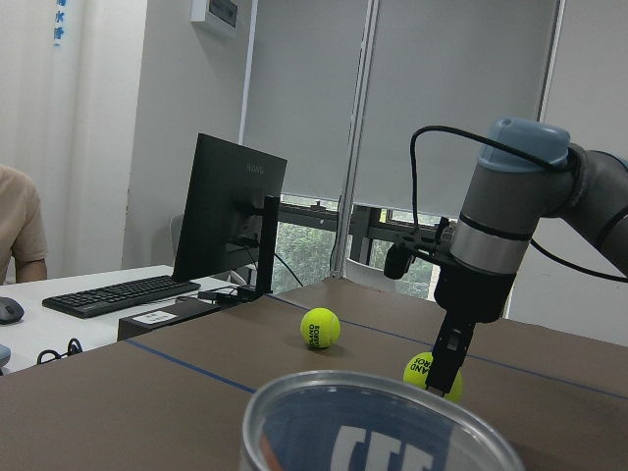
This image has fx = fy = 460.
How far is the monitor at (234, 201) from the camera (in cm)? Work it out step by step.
Real size ≈ 30.9 cm
Opposite edges: (222, 271), (245, 147)
Apparent size = √((245 − 222)² + (271 − 147)²) = 126 px
Distance from the camera = focal length × real size ÷ apparent size = 460 × 30.9 ÷ 126 = 112.8 cm
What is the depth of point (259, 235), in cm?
129.4
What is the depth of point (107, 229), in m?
2.216
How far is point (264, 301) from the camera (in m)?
1.012
